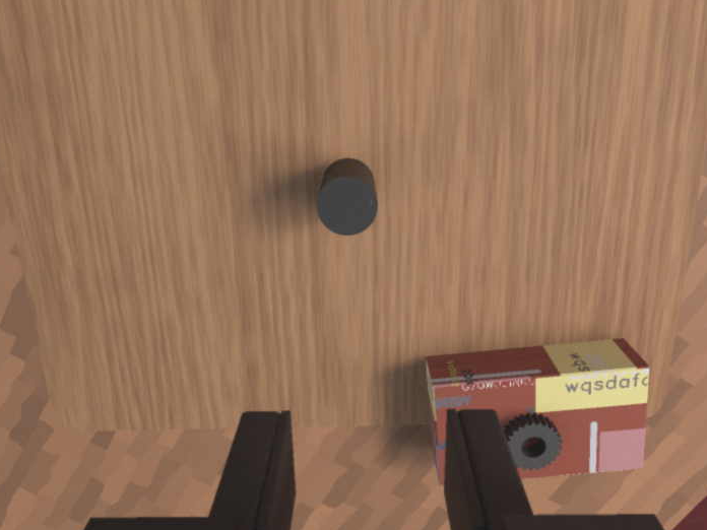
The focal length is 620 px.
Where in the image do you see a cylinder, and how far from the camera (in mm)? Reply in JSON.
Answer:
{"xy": [347, 197], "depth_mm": 263}

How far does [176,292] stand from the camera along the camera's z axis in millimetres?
326

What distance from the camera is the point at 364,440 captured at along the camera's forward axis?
357 mm

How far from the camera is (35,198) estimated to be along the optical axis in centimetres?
30.9

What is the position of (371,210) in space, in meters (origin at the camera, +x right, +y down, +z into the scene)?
(0.008, -0.023, 0.265)

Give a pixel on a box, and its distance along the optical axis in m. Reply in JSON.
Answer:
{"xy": [557, 389], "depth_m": 0.308}

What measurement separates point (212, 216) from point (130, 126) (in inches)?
2.28

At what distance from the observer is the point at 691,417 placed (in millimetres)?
352

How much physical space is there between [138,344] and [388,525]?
7.31 inches

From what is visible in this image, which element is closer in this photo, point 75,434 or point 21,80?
point 21,80

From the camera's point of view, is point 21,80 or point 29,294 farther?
point 29,294

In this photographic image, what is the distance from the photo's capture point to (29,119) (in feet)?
0.97

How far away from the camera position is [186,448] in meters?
0.36

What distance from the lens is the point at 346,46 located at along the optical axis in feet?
0.93

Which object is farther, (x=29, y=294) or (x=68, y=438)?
(x=68, y=438)

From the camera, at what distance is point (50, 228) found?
315 millimetres

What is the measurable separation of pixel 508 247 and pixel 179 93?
0.18 meters

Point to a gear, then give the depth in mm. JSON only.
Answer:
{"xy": [538, 450], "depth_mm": 314}

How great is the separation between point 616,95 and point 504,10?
0.07 meters

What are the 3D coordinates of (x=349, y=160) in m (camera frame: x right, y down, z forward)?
(-0.002, -0.050, 0.294)
